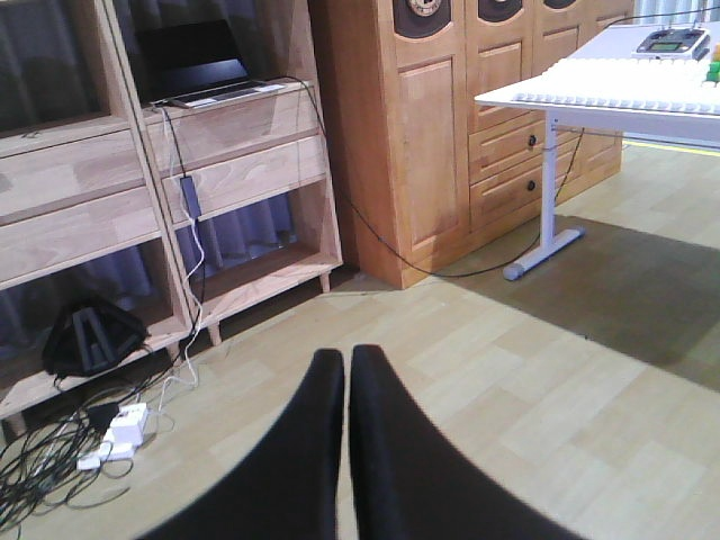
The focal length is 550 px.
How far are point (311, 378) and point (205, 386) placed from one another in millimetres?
1661

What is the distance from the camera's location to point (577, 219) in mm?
2398

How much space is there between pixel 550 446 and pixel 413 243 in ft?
2.886

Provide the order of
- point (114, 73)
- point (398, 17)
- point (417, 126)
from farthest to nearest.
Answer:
point (417, 126)
point (398, 17)
point (114, 73)

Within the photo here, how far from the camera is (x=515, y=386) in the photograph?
58.99 inches

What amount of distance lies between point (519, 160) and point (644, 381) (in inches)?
43.30

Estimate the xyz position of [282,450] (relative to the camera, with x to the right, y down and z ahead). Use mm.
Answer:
(-9, 28, 79)

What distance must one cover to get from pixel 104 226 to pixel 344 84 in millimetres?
879

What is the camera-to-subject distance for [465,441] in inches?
53.07

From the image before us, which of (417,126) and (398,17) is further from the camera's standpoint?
(417,126)

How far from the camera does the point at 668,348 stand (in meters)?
1.560

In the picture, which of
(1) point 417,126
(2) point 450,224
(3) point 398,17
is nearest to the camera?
(3) point 398,17

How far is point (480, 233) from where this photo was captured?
225.6 centimetres

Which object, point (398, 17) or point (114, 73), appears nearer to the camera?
point (114, 73)

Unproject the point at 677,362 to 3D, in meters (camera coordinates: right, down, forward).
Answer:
(0.884, 0.308, 1.506)

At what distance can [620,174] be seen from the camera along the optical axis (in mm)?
2806

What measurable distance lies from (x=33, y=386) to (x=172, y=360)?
1.241ft

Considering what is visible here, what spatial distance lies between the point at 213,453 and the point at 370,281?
2.982 ft

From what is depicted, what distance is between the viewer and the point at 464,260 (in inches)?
86.28

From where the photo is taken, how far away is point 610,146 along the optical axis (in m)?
2.743

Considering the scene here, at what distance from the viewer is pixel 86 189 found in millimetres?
1439

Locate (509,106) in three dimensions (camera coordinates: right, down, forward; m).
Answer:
(0.496, -0.432, 1.713)

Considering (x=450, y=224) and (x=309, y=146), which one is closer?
(x=309, y=146)
